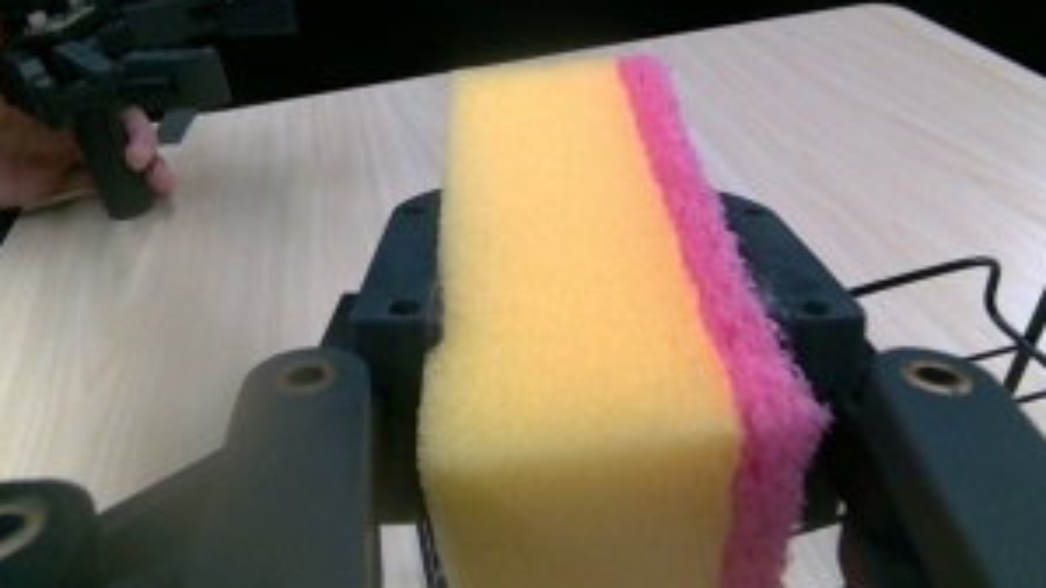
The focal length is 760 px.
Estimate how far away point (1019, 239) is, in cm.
32.7
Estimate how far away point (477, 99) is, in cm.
8.9
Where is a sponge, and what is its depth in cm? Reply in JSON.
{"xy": [624, 421], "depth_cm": 5.4}
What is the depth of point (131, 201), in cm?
39.4
